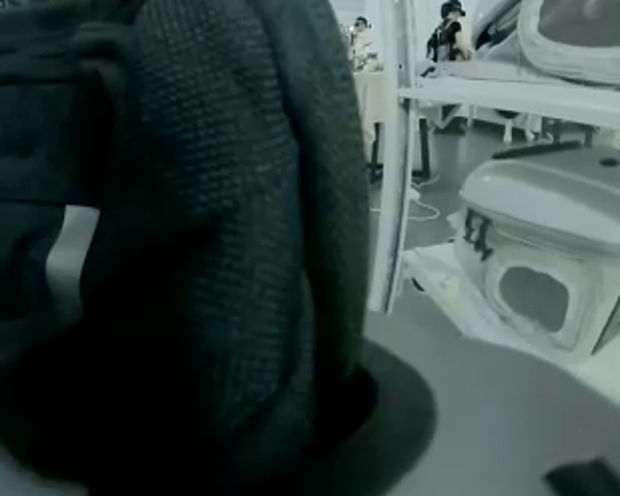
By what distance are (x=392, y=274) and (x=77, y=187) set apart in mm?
659

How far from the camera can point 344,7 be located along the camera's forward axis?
170.68 inches

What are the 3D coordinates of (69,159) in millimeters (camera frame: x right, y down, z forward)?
(-99, -31, 96)

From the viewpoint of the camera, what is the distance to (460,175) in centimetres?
224.7

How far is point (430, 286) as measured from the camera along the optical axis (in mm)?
617

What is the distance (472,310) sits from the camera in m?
0.54

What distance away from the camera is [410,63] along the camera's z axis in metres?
0.47

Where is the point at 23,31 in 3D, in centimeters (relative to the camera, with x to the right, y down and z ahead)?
(-12.7, -9.2, 7.0)

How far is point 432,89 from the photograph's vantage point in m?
0.45

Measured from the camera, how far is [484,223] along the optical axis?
55.8 centimetres

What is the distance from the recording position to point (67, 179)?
0.10m

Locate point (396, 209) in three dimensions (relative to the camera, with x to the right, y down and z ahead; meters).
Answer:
(0.169, -0.068, 0.613)

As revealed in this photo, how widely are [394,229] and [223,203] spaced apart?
0.61 m

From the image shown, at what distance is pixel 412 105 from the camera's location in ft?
1.67
